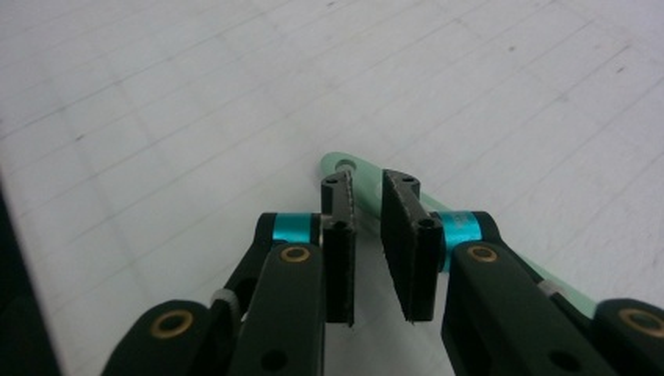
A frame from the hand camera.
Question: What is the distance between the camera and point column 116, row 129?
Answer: around 0.132 metres

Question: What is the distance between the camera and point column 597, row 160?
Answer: around 0.122 metres

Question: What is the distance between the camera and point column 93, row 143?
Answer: around 0.130 metres

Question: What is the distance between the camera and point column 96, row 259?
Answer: around 0.109 metres

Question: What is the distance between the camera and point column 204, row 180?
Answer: around 0.121 metres

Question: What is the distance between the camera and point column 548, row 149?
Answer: around 0.125 metres

